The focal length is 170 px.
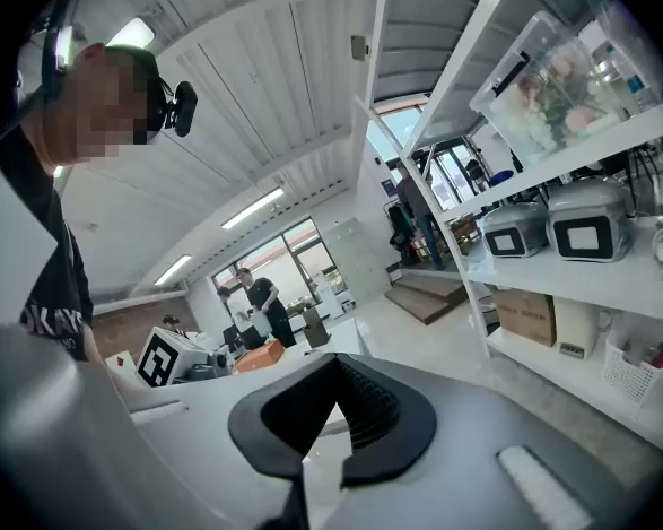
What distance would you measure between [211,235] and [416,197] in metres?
3.931

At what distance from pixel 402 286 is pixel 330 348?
9.325ft

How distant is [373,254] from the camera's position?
3.690 meters

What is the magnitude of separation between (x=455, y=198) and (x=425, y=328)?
14.570 ft

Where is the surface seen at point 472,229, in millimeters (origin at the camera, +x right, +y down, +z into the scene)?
(2738, -698, 2712)

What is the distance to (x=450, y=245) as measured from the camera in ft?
2.821

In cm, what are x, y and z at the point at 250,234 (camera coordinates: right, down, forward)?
(-210.0, -79.0, 416.8)

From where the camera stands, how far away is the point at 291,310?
4373 millimetres

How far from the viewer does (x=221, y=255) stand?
13.728 feet

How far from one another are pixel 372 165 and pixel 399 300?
346.6cm

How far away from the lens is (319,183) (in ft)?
12.058

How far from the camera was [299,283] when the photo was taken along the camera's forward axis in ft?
14.384

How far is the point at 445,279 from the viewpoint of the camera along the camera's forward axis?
201.2cm

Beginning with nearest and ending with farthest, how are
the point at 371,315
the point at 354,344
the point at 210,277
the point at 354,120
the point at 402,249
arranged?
the point at 354,344 → the point at 354,120 → the point at 371,315 → the point at 402,249 → the point at 210,277

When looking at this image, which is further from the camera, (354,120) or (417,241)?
(417,241)

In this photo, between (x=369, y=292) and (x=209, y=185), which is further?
(x=369, y=292)

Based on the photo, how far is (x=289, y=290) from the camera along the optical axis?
4391mm

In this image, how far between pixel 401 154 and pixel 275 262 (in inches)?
159.78

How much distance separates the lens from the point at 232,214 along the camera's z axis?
3.005m

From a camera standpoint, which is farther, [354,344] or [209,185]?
[209,185]

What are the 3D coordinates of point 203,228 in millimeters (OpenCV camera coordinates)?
(-2468, -705, 2859)

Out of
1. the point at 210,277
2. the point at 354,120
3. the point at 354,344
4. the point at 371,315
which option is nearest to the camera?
the point at 354,344

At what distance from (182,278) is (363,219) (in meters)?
5.164
